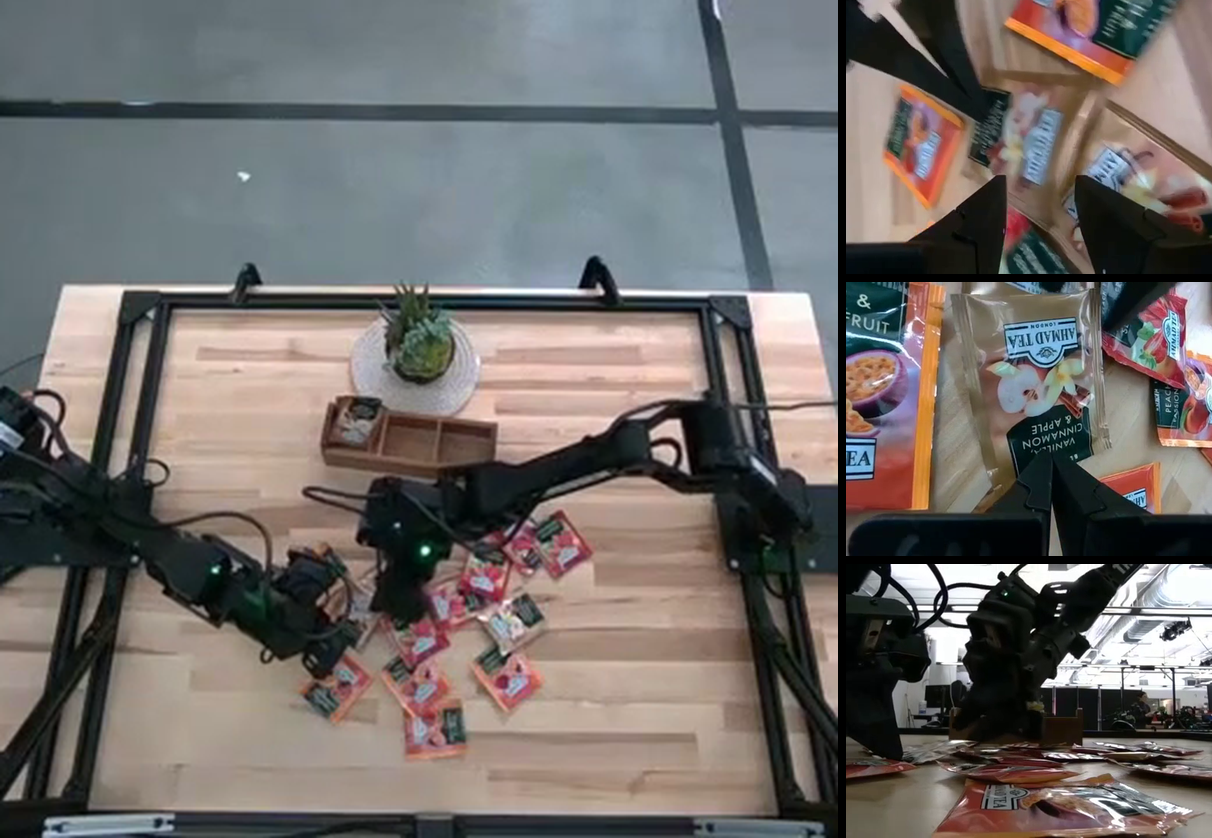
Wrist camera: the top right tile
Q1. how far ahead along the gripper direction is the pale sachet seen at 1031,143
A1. 29 millimetres

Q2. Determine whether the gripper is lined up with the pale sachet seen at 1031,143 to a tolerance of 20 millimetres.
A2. yes

